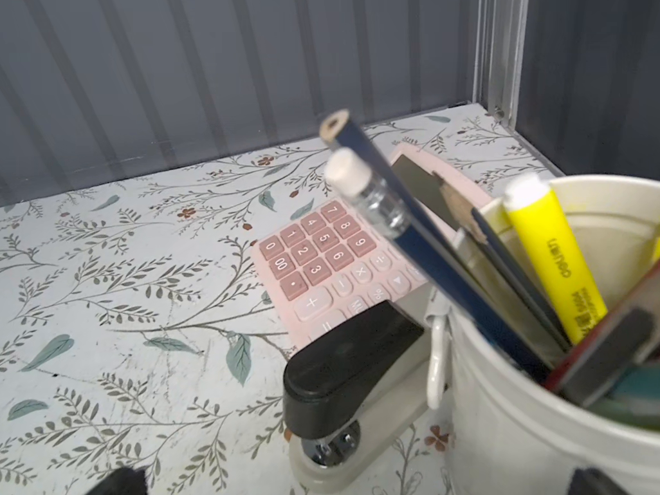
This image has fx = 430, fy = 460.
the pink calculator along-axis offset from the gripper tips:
7.2 inches
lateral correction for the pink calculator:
Left
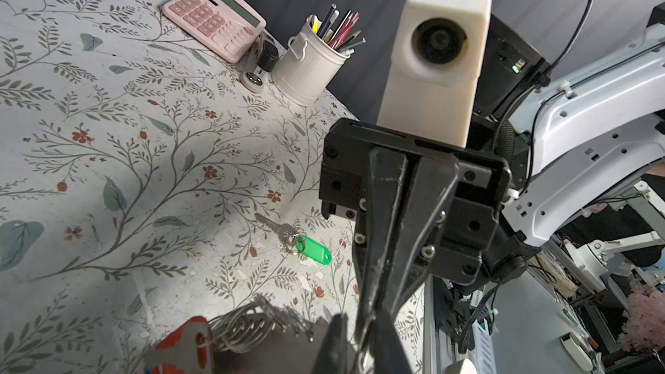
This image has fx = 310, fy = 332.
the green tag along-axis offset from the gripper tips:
8.3 inches
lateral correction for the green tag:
Left
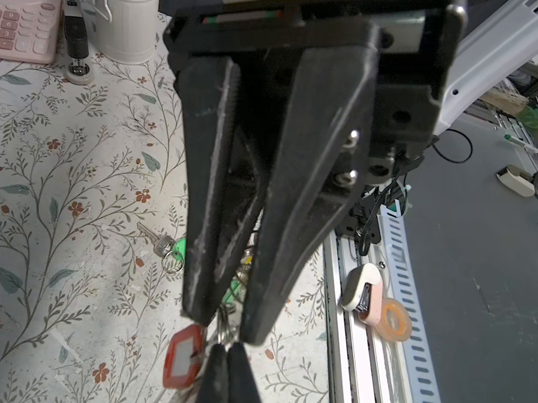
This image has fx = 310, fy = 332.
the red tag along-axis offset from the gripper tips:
0.4 inches
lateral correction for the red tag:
Left
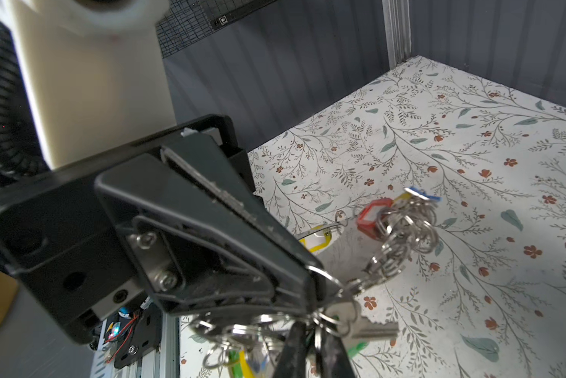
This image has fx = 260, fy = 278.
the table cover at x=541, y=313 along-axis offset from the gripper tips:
4.7 inches
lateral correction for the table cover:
Right
